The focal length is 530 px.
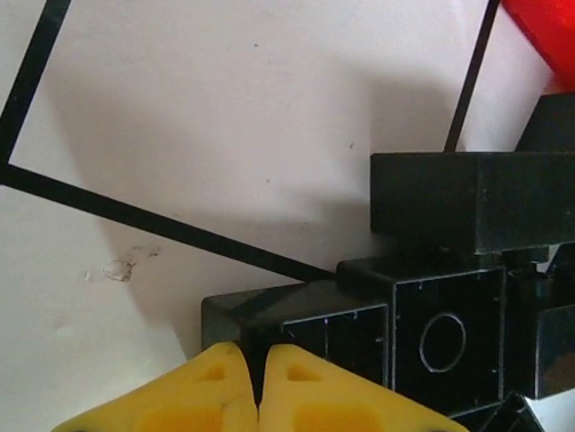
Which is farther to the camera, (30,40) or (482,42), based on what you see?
(482,42)

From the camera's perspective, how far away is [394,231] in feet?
0.407

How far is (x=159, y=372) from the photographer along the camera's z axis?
0.358 ft

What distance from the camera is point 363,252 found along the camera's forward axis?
131 millimetres

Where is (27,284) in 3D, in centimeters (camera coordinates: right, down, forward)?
(-4.8, 1.3, 9.5)

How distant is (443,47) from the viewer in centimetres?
13.6

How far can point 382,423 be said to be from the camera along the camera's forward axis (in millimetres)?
69

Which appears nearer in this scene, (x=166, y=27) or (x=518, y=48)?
(x=166, y=27)

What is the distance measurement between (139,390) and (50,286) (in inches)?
1.33

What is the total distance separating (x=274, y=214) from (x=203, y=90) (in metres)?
0.031

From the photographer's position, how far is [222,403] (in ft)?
0.238

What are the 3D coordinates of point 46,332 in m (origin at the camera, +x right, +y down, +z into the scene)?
(-0.046, 0.022, 0.097)

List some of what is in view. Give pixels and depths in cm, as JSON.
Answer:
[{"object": "black brick", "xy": [351, 320], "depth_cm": 10.2}]

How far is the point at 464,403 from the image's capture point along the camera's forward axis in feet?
0.379

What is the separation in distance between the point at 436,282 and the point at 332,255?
26 millimetres

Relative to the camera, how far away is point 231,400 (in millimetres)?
73

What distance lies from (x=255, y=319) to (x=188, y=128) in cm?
4.0
